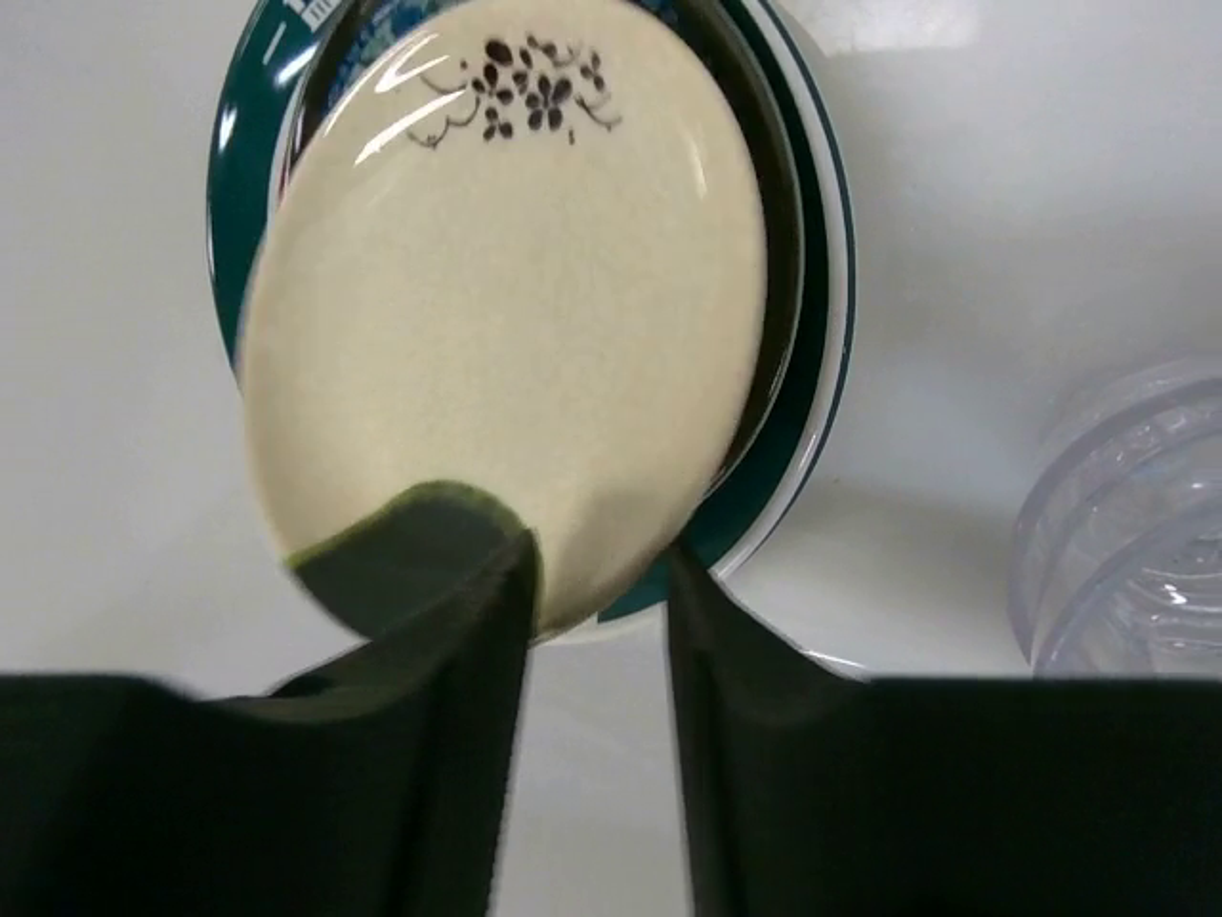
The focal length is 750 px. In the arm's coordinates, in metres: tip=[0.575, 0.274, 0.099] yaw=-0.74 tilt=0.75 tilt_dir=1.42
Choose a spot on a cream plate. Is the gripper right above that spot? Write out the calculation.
Cream plate: at (468, 316)
Going straight down, the gripper lands at: (619, 534)
Error right in the image ≈ -0.047 m
Error up in the image ≈ 0.041 m
Image right, in the arm's axes = (cos(yaw), sin(yaw)) = (cos(-0.74), sin(-0.74)) = (0.738, -0.674)
Image up, in the arm's axes = (-sin(yaw), cos(yaw)) = (0.674, 0.738)
Move = error right × image right + error up × image up = -0.047 × (0.738, -0.674) + 0.041 × (0.674, 0.738) = (-0.007, 0.062) m
Target = tip + move = (0.575, 0.274) + (-0.007, 0.062) = (0.568, 0.336) m
Length of the move = √((-0.007)² + 0.062²) = 0.062 m
Lined up (within 0.02 m)? 0.062 ≥ 0.02, so no
